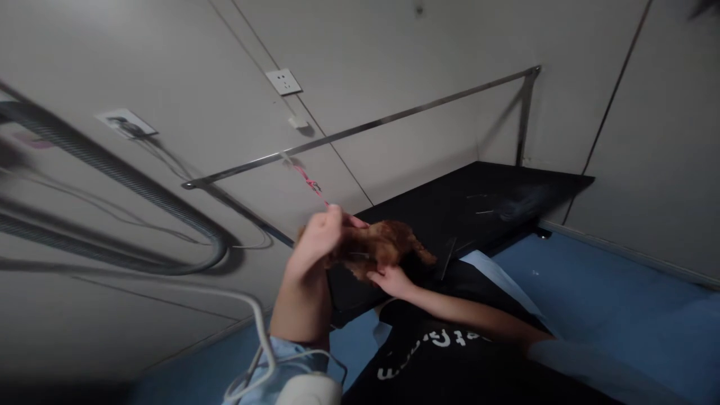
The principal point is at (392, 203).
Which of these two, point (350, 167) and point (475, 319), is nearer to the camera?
point (475, 319)

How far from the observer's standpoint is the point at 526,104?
79.5 centimetres

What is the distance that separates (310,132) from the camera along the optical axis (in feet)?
2.55

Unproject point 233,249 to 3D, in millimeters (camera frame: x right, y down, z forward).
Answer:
(-892, 341, 995)

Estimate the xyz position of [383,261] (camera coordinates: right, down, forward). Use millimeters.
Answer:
(-19, 156, 365)

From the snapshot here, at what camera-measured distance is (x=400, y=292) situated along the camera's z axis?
37.5 centimetres

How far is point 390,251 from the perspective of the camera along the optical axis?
373 mm

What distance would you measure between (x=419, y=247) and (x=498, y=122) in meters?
1.01

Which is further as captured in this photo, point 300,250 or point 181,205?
point 181,205

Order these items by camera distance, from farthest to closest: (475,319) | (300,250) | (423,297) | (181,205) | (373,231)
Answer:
(181,205)
(373,231)
(423,297)
(475,319)
(300,250)

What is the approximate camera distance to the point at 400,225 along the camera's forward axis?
60.7cm

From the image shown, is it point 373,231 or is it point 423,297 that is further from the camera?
point 373,231

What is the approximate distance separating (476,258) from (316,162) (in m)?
0.89

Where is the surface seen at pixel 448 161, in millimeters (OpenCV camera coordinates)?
(384, -385, 1229)

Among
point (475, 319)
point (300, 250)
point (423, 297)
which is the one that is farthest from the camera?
point (423, 297)

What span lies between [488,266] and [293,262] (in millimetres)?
598

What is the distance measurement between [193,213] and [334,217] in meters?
1.08

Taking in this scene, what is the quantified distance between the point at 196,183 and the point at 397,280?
25.44 inches

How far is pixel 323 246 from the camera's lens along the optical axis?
0.793 ft

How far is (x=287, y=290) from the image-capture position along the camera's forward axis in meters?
0.25

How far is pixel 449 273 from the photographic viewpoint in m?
0.60

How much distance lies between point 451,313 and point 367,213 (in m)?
0.93

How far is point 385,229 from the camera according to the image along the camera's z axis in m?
0.53
